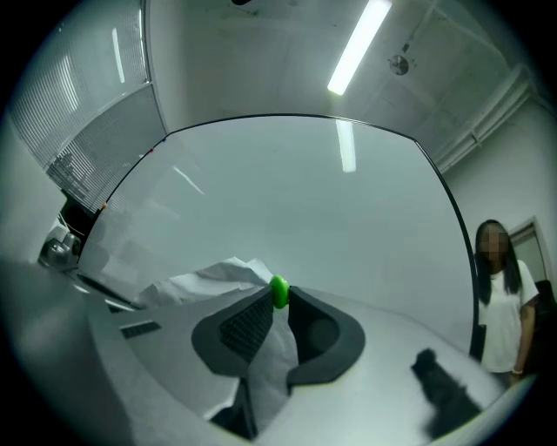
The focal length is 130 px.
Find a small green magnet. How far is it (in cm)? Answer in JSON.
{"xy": [279, 291], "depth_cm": 9.1}
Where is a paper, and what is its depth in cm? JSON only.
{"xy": [218, 277], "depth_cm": 13.1}
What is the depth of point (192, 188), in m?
0.237
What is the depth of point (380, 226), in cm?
15.8
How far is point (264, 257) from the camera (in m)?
0.152
